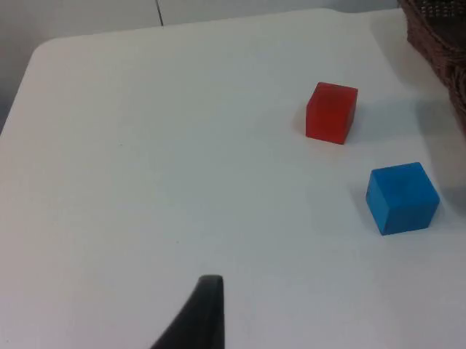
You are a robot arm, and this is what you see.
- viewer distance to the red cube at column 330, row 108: 20.3 inches.
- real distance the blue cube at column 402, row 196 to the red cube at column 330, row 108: 5.6 inches.
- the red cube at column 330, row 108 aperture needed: 2.3 inches.
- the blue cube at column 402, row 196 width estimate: 2.8 inches.
